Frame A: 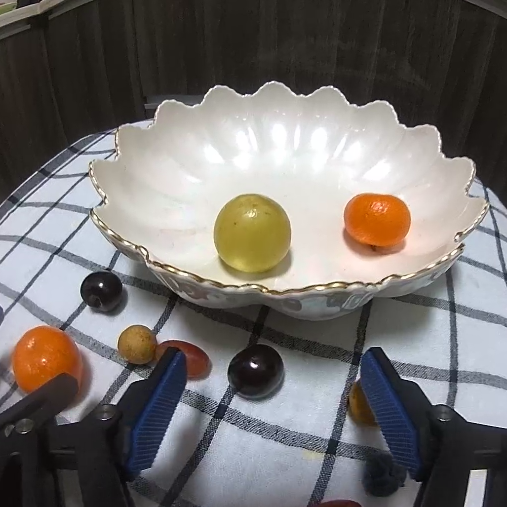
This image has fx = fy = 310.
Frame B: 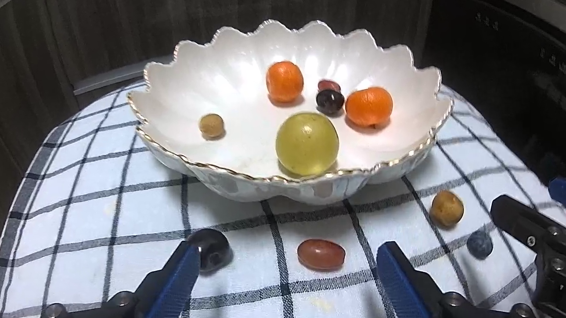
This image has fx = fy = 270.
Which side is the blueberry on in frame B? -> right
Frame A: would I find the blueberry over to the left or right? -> right
